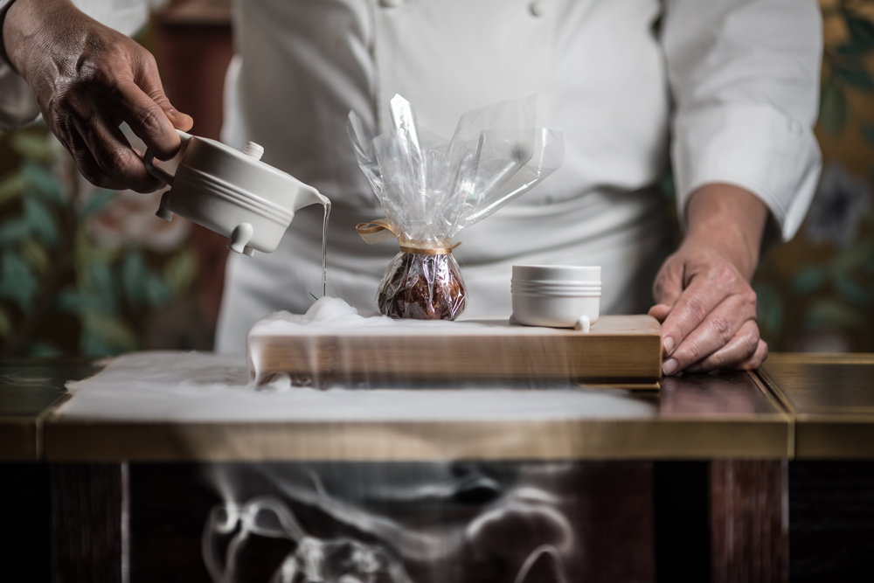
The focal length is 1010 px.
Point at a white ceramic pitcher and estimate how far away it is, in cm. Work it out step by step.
Location: (232, 193)
Endpoints: (143, 160), (325, 204)
Size in the image = √((325 - 143)² + (204 - 160)²) = 187 px
True size ≈ 13.8 cm
Distance from the camera = focal length · true size / size in the image = 1010 · 13.8 / 187 = 74.5 cm
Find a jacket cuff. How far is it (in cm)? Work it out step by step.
Location: (748, 157)
Endpoints: (675, 133), (816, 182)
Size in the image = √((816 - 675)² + (182 - 133)²) = 149 px
True size ≈ 15.4 cm
Distance from the camera = focal length · true size / size in the image = 1010 · 15.4 / 149 = 104.4 cm
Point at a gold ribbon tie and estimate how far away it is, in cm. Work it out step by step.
Location: (405, 244)
Endpoints: (355, 226), (452, 251)
Size in the image = √((452 - 355)² + (251 - 226)²) = 100 px
True size ≈ 8.5 cm
Distance from the camera = focal length · true size / size in the image = 1010 · 8.5 / 100 = 85.8 cm
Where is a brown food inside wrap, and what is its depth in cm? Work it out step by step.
Location: (423, 288)
Endpoints: (379, 292), (463, 285)
Size in the image = √((463 - 379)² + (292 - 285)²) = 84 px
True size ≈ 6.8 cm
Distance from the camera = focal length · true size / size in the image = 1010 · 6.8 / 84 = 81.8 cm
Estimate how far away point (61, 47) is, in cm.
83.0
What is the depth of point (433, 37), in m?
1.043
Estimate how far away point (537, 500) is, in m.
0.675
